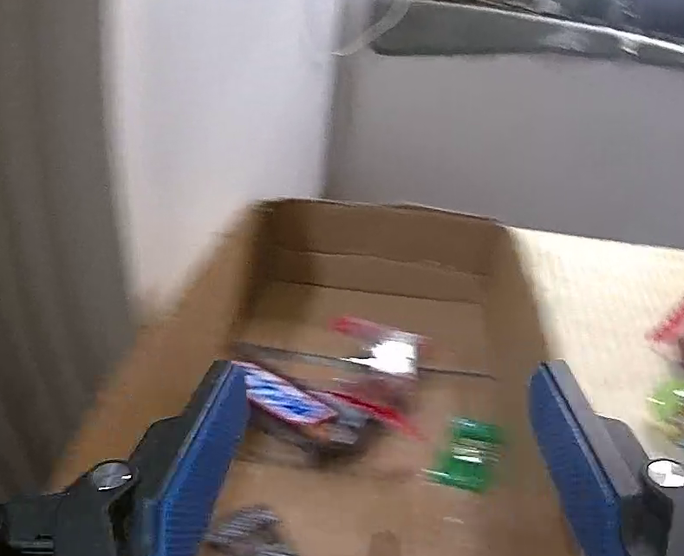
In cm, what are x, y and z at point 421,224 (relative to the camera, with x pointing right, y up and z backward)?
(5.1, 3.4, -33.7)

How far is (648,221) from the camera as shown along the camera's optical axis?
2.752 ft

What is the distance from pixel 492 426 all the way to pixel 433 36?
0.68m

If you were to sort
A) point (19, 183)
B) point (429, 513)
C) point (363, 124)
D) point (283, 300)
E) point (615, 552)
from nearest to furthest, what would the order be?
point (615, 552) < point (429, 513) < point (19, 183) < point (283, 300) < point (363, 124)

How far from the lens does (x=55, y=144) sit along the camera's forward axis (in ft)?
0.80

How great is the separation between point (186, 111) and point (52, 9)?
0.12m

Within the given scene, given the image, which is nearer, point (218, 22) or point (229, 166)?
point (218, 22)

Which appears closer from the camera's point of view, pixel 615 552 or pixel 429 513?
pixel 615 552

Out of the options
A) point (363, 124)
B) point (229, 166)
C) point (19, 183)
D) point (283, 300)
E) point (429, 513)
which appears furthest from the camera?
point (363, 124)

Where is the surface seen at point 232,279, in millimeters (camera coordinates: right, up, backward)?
(-63, -2, -305)

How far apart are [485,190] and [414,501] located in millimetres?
729

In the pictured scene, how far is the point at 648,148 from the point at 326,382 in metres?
0.77

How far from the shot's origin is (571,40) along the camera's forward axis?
2.357ft

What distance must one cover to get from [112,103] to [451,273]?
23.1 centimetres

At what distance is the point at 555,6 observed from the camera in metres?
1.03

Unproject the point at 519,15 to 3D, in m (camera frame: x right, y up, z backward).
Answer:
(0.270, 0.403, -0.719)

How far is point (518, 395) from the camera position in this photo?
238mm

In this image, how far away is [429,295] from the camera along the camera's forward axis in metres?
0.35

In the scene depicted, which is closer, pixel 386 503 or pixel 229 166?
pixel 386 503

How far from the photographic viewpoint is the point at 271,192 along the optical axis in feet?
1.86

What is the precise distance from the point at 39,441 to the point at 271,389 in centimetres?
27.3

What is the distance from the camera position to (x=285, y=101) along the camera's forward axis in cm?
56.5

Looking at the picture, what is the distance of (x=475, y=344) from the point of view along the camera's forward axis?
0.31 meters
